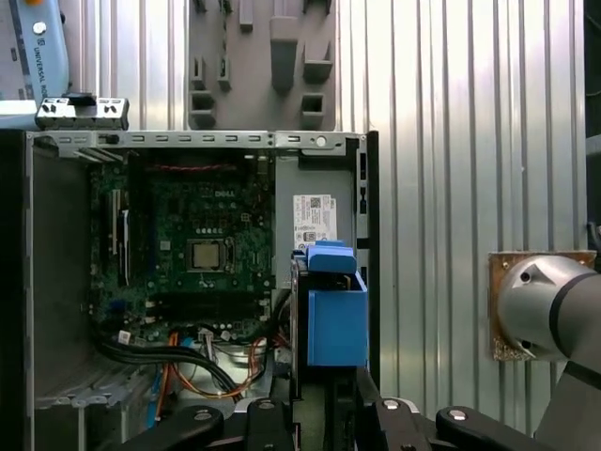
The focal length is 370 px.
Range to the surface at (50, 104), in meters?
Roughly 0.388 meters.
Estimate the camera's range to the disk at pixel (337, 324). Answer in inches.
It's about 4.8 inches away.
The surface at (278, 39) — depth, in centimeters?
It's roughly 38.6 centimeters from the lens.
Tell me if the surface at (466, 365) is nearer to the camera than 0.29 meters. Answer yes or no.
No
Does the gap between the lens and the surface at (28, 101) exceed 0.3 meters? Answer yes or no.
Yes
